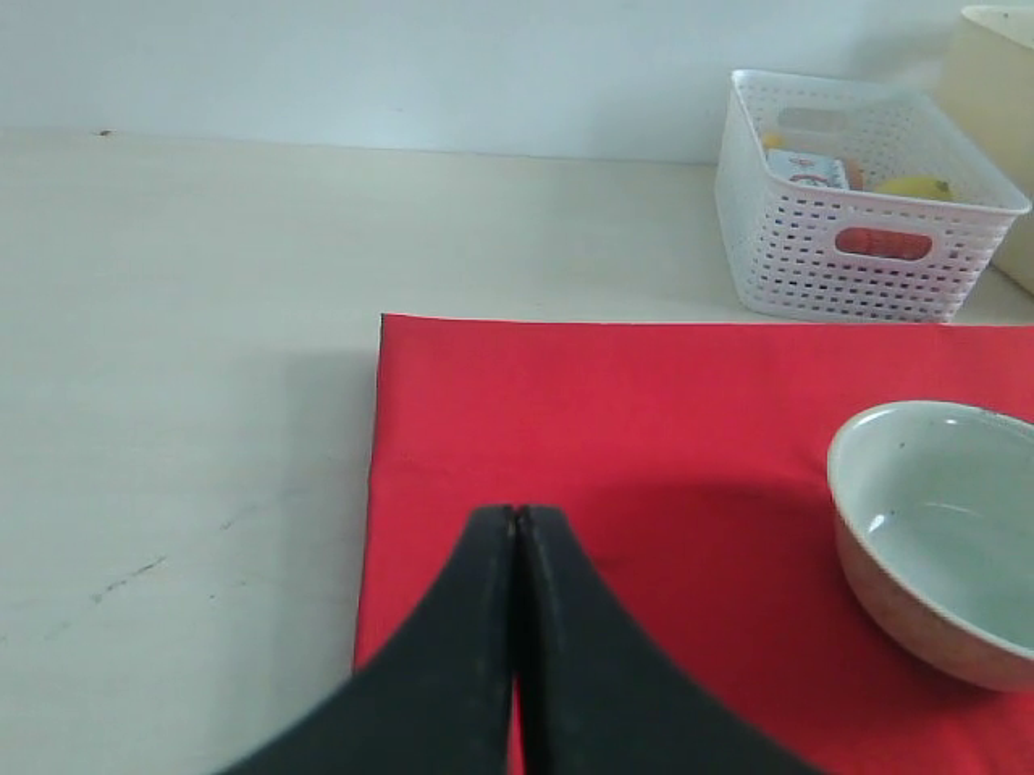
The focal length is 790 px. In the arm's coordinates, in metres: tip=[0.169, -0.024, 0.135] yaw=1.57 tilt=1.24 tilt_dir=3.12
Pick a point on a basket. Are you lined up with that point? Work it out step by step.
Basket: pixel (840, 242)
Spot straight below the gripper: below the image
Offset right in the image ≈ 0.194 m
Offset up in the image ≈ 0.320 m
Image right, in the arm's axes = (cos(yaw), sin(yaw)) = (cos(1.57), sin(1.57)) = (0.001, 1.000)
Image up, in the arm's axes = (-sin(yaw), cos(yaw)) = (-1.000, 0.001)
Move = offset right * image right + offset up * image up = 0.194 * (0.001, 1.000) + 0.320 * (-1.000, 0.001) = (-0.320, 0.194) m
Goal = tip + move = (0.169, -0.024) + (-0.320, 0.194) = (-0.151, 0.170) m
Length of the move = sqrt((-0.320)^2 + 0.194^2) = 0.374 m
Lined up (within 0.02 m)? 0.374 >= 0.02, so no
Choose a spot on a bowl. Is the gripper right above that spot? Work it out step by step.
Bowl: pixel (945, 535)
Spot straight below the gripper: below the image
Offset right in the image ≈ 0.195 m
Offset up in the image ≈ 0.142 m
Image right, in the arm's axes = (cos(yaw), sin(yaw)) = (cos(1.57), sin(1.57)) = (0.001, 1.000)
Image up, in the arm's axes = (-sin(yaw), cos(yaw)) = (-1.000, 0.001)
Move = offset right * image right + offset up * image up = 0.195 * (0.001, 1.000) + 0.142 * (-1.000, 0.001) = (-0.142, 0.195) m
Goal = tip + move = (0.169, -0.024) + (-0.142, 0.195) = (0.027, 0.171) m
Length of the move = sqrt((-0.142)^2 + 0.195^2) = 0.241 m
Lined up (within 0.02 m)? 0.241 >= 0.02, so no
